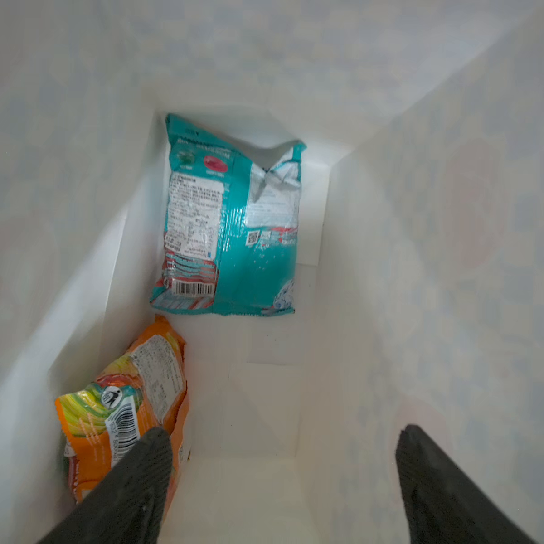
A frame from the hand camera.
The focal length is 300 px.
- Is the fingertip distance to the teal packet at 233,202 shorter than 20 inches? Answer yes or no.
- yes
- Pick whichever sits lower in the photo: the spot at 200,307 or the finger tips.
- the finger tips
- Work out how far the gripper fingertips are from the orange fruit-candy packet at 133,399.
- ~4 inches
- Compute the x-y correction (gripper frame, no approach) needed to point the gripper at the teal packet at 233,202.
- left by 1 inch / up by 1 inch
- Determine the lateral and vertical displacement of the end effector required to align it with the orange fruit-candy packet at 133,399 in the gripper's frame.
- left by 3 inches / down by 2 inches
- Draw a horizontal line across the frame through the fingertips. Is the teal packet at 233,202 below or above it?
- above
